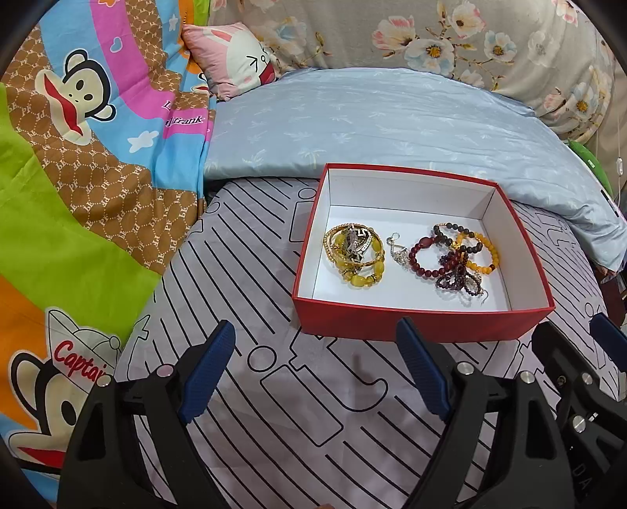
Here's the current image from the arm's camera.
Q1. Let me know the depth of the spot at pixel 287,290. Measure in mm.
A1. It's about 241 millimetres away.

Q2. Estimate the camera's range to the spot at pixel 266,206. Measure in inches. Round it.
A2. Somewhere near 13 inches.

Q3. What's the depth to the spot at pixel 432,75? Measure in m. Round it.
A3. The spot at pixel 432,75 sits about 0.72 metres away.

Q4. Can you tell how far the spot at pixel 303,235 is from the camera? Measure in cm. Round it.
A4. It's roughly 29 centimetres from the lens.

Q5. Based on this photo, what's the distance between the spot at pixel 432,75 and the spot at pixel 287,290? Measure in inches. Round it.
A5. approx 42 inches

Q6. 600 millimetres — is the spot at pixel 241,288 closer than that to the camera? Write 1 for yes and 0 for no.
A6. 1

